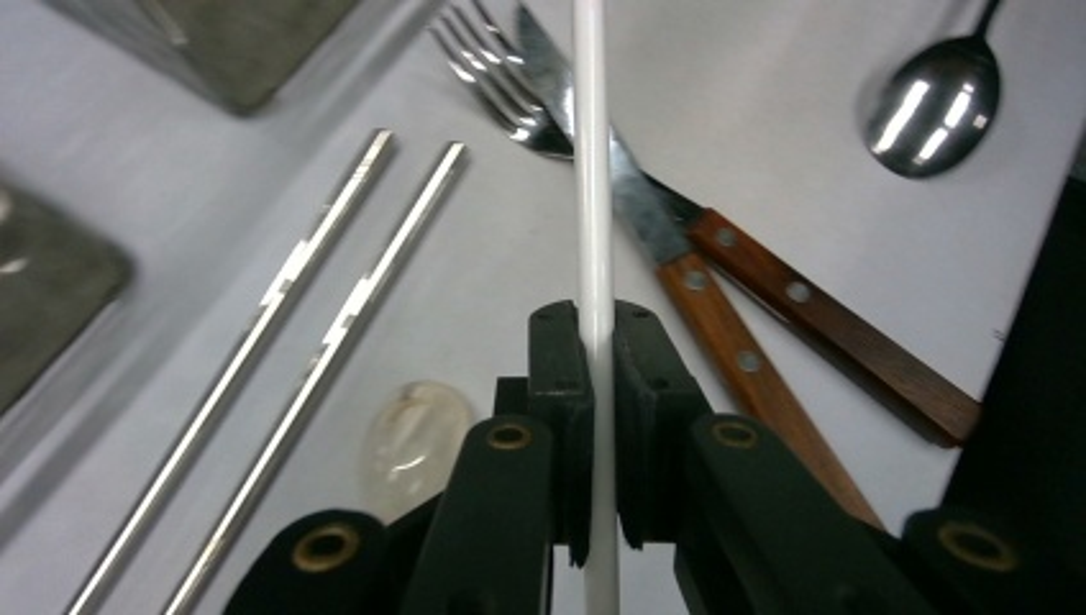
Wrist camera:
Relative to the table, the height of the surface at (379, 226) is 0.00 metres.
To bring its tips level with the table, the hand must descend 0.05 metres.
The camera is 0.16 metres above the table.
